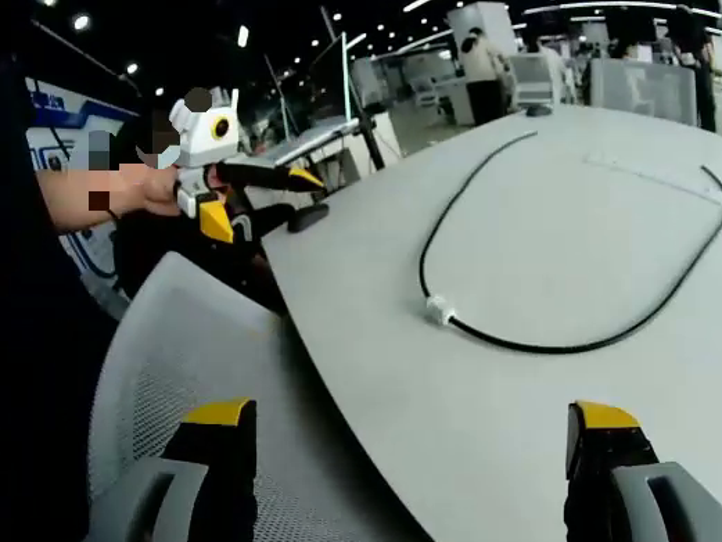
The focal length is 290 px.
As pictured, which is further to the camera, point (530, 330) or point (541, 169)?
point (541, 169)

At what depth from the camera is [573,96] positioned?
2.100 m

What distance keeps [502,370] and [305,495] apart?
0.188 metres

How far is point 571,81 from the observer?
2.085 metres

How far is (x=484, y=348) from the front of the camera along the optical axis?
22.9 centimetres

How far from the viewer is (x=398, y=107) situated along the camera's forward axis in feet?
15.273

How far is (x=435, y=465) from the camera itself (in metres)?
0.168

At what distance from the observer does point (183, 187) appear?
0.875 feet

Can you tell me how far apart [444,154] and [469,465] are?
2.298 ft

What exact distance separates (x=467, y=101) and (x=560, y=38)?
167.8 centimetres

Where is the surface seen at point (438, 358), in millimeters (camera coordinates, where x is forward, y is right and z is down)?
(242, 66, 77)

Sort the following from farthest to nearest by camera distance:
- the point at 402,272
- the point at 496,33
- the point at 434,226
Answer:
the point at 496,33
the point at 434,226
the point at 402,272

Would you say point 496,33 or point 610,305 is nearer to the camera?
point 610,305

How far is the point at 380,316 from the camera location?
0.314 meters

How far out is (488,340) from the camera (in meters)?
0.227

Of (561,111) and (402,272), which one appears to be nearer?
(402,272)

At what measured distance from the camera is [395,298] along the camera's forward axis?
32.8 cm

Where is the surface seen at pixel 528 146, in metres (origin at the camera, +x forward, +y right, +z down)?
(0.557, 0.382, -0.293)

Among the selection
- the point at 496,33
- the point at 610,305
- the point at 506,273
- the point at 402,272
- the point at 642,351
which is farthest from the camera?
the point at 496,33

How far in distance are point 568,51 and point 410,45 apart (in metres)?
2.968

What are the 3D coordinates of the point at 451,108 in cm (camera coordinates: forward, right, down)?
(383.2, 130.6, -248.2)

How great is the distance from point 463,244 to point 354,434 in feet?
0.859

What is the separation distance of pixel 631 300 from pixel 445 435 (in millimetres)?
210
